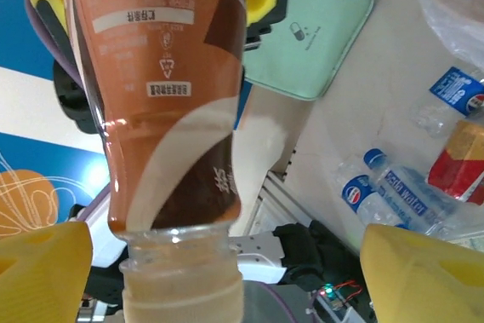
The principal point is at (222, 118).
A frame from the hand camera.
How many inches is the Pocari Sweat bottle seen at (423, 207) from the camera along each axis? The axes are x right, y down, z forward; give signed x, y, z.
Answer:
(10.1, 4.4, 16.6)
